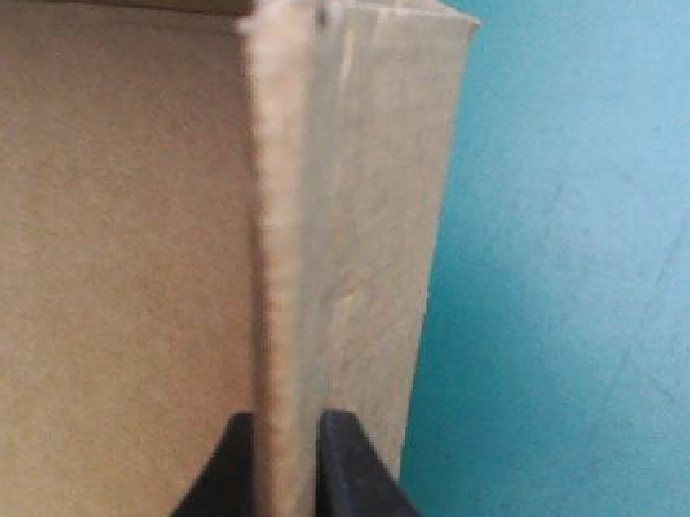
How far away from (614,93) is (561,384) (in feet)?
0.383

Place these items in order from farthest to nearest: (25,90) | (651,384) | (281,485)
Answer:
(651,384), (25,90), (281,485)

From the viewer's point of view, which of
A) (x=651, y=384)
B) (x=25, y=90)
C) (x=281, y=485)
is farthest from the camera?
(x=651, y=384)

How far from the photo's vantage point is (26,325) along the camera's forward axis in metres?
0.199

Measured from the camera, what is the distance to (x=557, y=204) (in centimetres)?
32.9

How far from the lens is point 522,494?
317 millimetres

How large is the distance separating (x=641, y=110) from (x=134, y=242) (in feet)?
0.734

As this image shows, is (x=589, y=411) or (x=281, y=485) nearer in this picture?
(x=281, y=485)

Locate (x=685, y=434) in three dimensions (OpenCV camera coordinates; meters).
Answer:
(0.123, 0.064, 0.306)

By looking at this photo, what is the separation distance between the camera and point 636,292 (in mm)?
317

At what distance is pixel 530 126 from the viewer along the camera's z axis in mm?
337

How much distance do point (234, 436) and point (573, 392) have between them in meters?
0.235

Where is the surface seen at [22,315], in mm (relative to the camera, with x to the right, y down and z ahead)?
(-82, 14, 199)

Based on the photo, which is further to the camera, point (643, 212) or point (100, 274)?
point (643, 212)

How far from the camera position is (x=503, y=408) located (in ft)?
1.059

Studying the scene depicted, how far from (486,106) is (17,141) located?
0.210 metres

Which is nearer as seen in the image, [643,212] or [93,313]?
[93,313]

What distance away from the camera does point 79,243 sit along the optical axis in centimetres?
18.9

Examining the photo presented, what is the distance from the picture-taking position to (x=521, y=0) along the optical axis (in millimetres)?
346

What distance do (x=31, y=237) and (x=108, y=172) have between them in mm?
28

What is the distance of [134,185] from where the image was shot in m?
0.182

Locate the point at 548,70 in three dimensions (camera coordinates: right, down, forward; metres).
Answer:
(0.083, -0.077, 0.339)

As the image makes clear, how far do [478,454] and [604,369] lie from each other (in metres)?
0.058
